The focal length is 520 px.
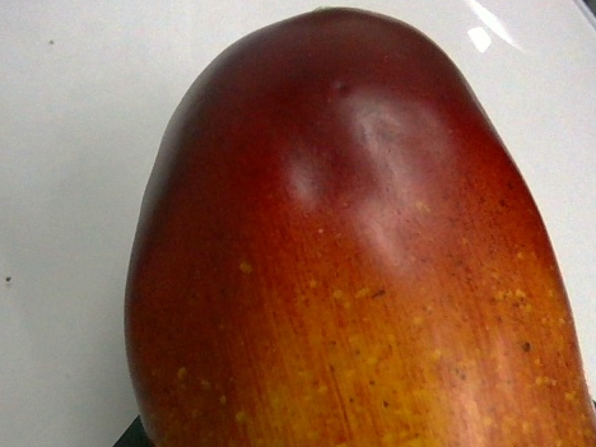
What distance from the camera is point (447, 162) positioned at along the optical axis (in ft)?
0.217

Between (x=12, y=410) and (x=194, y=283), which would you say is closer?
(x=194, y=283)

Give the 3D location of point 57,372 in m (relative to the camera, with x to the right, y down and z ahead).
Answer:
(-0.054, 0.034, 0.115)

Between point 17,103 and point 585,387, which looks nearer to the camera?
point 585,387

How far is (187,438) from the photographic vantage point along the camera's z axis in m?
0.062

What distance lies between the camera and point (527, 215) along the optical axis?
2.67 inches

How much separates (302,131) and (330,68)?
1.1 centimetres

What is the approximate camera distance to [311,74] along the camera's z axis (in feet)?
0.231

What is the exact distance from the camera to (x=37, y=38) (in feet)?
0.478

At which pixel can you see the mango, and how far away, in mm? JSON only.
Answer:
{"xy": [363, 279], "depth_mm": 59}

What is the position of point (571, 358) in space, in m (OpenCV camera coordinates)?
(0.035, 0.018, 0.065)

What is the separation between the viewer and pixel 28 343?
117 millimetres

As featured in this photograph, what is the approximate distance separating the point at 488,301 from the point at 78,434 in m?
0.095

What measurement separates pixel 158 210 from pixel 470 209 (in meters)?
0.042

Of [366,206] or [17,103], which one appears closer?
[366,206]

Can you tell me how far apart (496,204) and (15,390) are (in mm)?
108

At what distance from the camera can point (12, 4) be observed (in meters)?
0.147

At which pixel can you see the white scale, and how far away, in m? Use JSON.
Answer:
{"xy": [5, 176], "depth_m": 0.129}

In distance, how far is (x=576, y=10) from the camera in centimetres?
19.9
